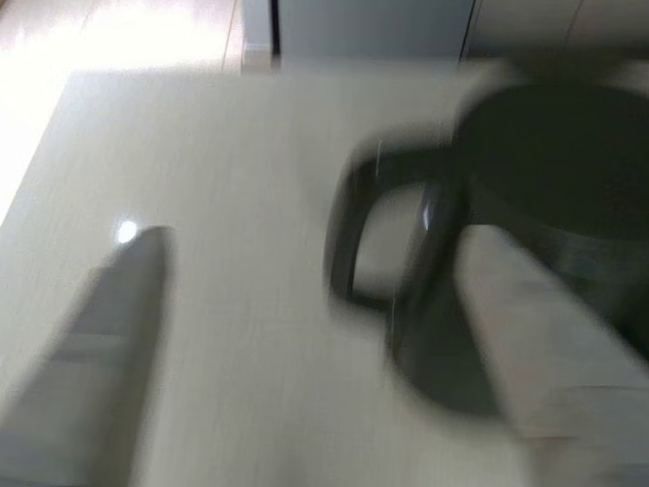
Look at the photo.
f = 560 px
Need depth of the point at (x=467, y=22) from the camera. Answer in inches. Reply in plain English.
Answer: Around 74.4 in.
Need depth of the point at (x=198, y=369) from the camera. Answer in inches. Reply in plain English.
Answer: Around 17.8 in.
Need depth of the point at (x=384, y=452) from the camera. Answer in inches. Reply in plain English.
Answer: Around 16.5 in.
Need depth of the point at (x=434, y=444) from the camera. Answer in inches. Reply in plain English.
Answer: Around 16.8 in.
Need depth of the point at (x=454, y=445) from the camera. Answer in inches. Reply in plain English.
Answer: Around 16.8 in.
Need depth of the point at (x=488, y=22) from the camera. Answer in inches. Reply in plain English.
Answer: Around 78.3 in.
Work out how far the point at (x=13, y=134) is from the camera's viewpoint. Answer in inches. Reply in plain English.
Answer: The point at (x=13, y=134) sits about 78.3 in away.
